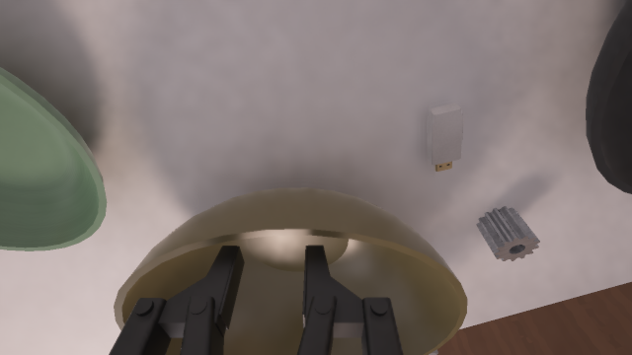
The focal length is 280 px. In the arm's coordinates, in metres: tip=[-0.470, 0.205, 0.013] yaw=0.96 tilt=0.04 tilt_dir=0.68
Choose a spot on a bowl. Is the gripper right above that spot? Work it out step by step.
Bowl: pixel (281, 269)
Where the gripper would land: (279, 193)
Error right in the picture ≈ -0.010 m
Error up in the picture ≈ -0.092 m
Picture right, in the arm's axes = (cos(yaw), sin(yaw)) = (cos(0.96), sin(0.96)) = (0.574, 0.819)
Picture up, in the arm's axes = (-sin(yaw), cos(yaw)) = (-0.819, 0.574)
Move = error right × picture right + error up × picture up = -0.010 × (0.574, 0.819) + (-0.092) × (-0.819, 0.574) = (0.070, -0.061) m
New position = tip + move = (-0.470, 0.205) + (0.070, -0.061) = (-0.400, 0.144) m
Distance to move = √(0.070² + (-0.061)²) = 0.093 m
Lined up (within 0.02 m)? 0.093 ≥ 0.02, so no
